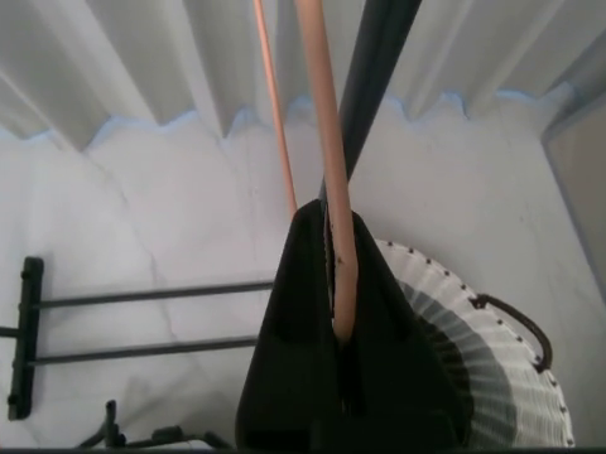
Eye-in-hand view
What is the distance between the camera and the spot at pixel (147, 405)?
(1) 100.7cm
(2) 71.2cm
(3) 50.4cm
(4) 35.6cm
(1) 100.7cm

Guess how far the spot at pixel (520, 157) is from the lens.
(1) 200.9cm
(2) 126.6cm
(3) 318.9cm
(2) 126.6cm

How far into the scene is the spot at pixel (35, 286), counting from the camera?
(1) 50.9cm
(2) 106.2cm
(3) 24.4cm
(2) 106.2cm

the depth at the spot at pixel (250, 182)?
(1) 119.3cm
(2) 15.3cm
(3) 30.4cm
(4) 60.2cm
(1) 119.3cm

